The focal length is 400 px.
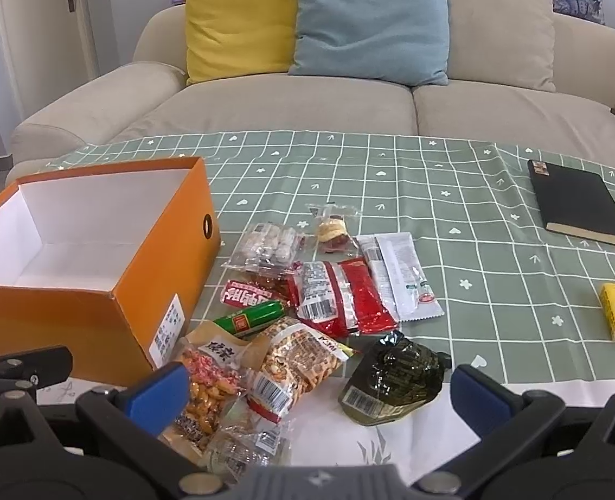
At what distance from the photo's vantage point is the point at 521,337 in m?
0.345

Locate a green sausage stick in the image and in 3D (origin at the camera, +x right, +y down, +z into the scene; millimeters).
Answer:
(251,318), at (-50, 61, 360)

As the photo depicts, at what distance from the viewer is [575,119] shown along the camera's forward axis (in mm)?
789

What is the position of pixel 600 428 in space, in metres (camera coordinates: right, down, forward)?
(0.059, 0.035, 0.060)

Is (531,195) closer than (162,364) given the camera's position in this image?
No

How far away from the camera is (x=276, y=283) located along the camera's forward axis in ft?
1.332

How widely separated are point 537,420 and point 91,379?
36.3 centimetres

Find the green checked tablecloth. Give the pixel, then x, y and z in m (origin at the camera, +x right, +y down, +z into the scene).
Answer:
[490, 230], at (0.231, -0.026, 0.479)

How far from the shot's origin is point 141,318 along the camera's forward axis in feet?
0.942

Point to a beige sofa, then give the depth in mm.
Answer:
[382,111], 841 mm

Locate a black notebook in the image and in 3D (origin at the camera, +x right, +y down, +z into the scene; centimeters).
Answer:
(580, 203), at (40.4, -7.4, 50.6)

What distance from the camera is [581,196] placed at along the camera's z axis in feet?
1.711

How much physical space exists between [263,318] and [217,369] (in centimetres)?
7.3

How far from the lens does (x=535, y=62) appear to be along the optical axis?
3.226 ft

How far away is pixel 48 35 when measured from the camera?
2057 millimetres

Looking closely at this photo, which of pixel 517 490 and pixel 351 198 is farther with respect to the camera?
pixel 351 198

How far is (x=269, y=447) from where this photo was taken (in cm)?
23.6

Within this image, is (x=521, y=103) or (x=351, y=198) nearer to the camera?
(x=351, y=198)

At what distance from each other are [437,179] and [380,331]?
0.335 metres

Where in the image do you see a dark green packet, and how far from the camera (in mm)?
(395, 383), 298 mm

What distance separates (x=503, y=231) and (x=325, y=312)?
10.81 inches

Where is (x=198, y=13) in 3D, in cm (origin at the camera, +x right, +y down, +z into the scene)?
(-35.1, -75.4, 110.7)
